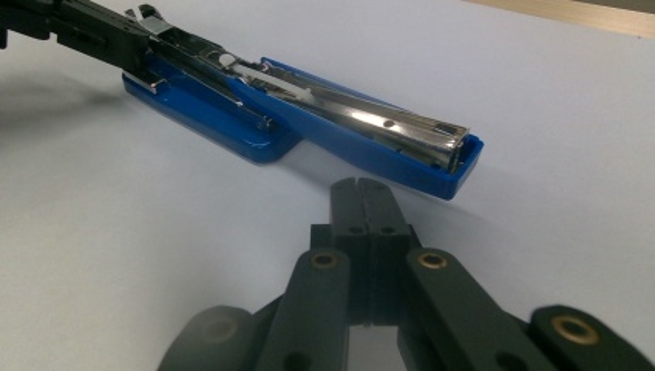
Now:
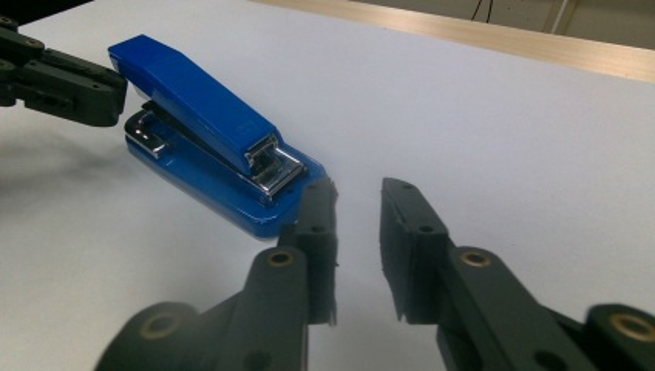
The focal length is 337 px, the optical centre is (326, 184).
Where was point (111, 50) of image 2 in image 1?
moved
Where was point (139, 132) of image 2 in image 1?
[138, 69]
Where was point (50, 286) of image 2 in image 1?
[51, 204]
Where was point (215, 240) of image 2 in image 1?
[213, 166]
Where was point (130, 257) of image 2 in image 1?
[129, 180]
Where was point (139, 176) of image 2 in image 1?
[138, 112]
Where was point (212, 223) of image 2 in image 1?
[210, 152]
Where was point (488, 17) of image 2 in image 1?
out of view
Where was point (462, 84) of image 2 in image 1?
[459, 35]
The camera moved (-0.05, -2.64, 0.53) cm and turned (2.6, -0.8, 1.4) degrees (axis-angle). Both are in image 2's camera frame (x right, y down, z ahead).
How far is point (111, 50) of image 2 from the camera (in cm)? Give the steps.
Match in image 1: it moved, so can't triangulate
Depth: about 17.8 cm
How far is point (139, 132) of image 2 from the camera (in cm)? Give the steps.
Match in image 1: (138, 69)
Lens distortion: small
Without the rotation = (138, 69) rotated by (-2.6, 0.8, -1.4) degrees = (144, 91)
Shift in y = 91 - 132 = -41 px
Pixels from centre = 91 - 184 = -93 px
Depth = (focal length * move down - pixels from centre * move ahead) / shift = (337 * (-2.64) - (-93) * 0.53) / (-41) = (-889.68 - (-49.29)) / (-41) = -840.39 / (-41) = 20.5 cm
